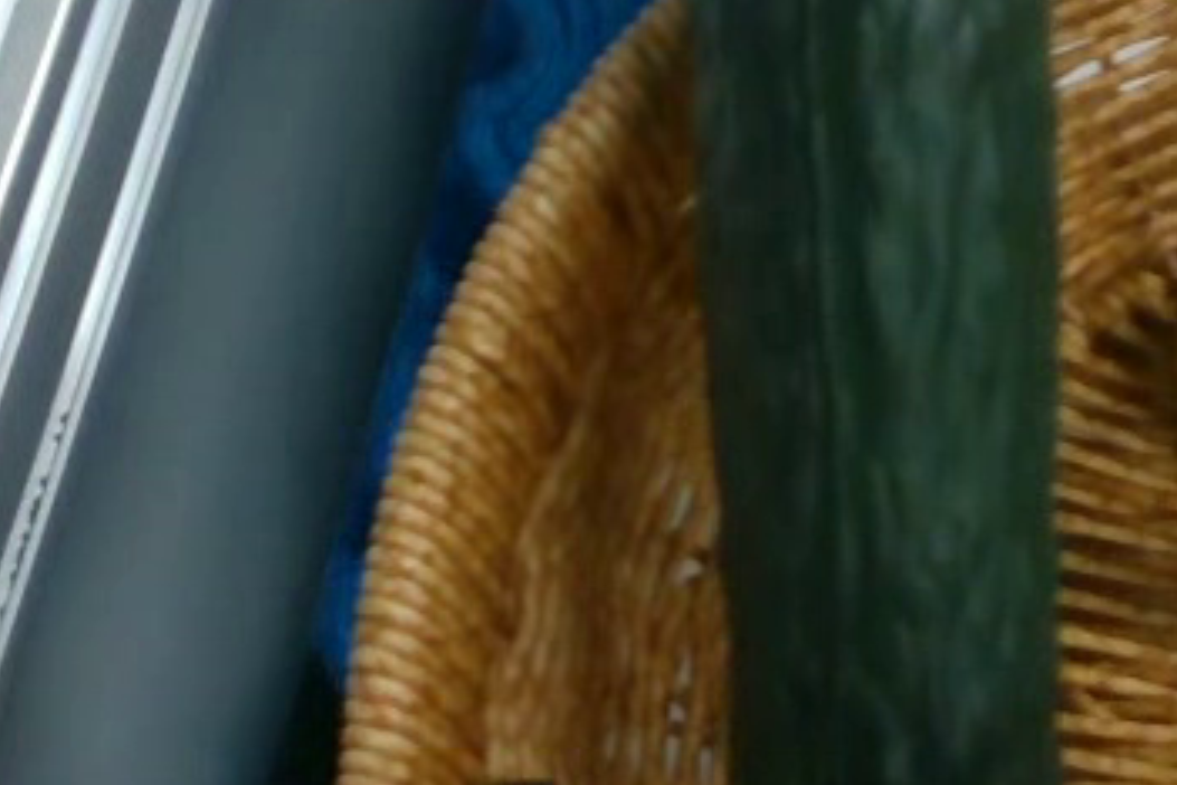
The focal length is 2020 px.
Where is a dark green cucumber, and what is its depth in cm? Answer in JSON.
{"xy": [880, 410], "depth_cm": 20.7}
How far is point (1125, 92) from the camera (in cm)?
28.0
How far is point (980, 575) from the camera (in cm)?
20.7
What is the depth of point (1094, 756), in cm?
27.4
